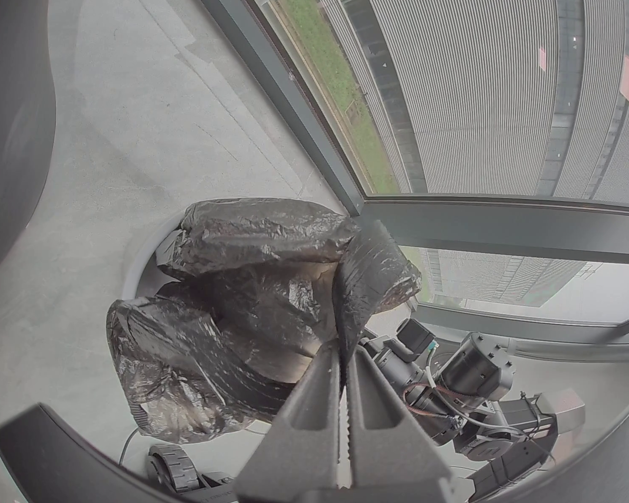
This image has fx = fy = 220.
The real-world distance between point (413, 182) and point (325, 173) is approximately 29 centimetres.
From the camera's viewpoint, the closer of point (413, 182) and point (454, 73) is point (454, 73).
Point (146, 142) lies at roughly 30 centimetres from the camera.
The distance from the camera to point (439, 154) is 51 centimetres.
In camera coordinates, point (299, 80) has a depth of 46 centimetres.
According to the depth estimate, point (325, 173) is 66 centimetres from the camera.
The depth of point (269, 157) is 50 centimetres.
